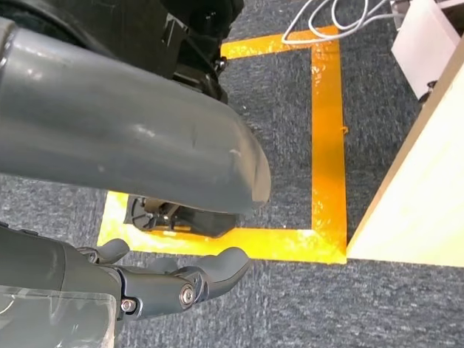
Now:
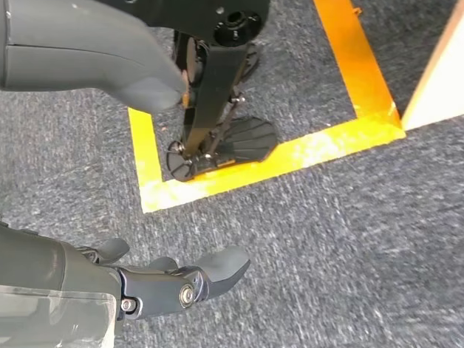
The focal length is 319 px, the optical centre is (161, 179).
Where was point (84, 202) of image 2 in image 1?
[50, 215]
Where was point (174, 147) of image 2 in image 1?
[140, 199]
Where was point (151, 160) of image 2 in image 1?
[121, 199]
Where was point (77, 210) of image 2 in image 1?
[42, 220]
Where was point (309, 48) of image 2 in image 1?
[293, 147]
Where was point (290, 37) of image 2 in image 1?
[280, 131]
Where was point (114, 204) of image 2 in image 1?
[74, 227]
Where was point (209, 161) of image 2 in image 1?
[167, 221]
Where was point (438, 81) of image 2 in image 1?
[371, 233]
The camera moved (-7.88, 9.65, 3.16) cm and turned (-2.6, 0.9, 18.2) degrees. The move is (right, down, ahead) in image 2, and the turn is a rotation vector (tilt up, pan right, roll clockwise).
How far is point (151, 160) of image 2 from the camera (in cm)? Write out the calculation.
Same point in image 1: (121, 199)
Lens distortion: small
Without the rotation = (121, 199) rotated by (2.6, -0.9, -18.2) degrees = (122, 197)
Parallax in y = 197 - 160 = 37 px
Pixels from centre = 197 - 179 = 18 px
Depth = (focal length * move down - pixels from centre * move ahead) / parallax = (319 * 9.65 - 18 * 3.16) / 37 = (3078.35 - 56.88) / 37 = 3021.47 / 37 = 81.7 cm
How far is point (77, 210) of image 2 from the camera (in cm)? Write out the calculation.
Same point in image 1: (42, 220)
Lens distortion: small
Without the rotation = (42, 220) rotated by (2.6, -0.9, -18.2) degrees = (54, 242)
Parallax in y = 242 - 210 = 32 px
Pixels from centre = 242 - 179 = 63 px
Depth = (focal length * move down - pixels from centre * move ahead) / parallax = (319 * 9.65 - 63 * 3.16) / 32 = (3078.35 - 199.08) / 32 = 2879.27 / 32 = 90.0 cm
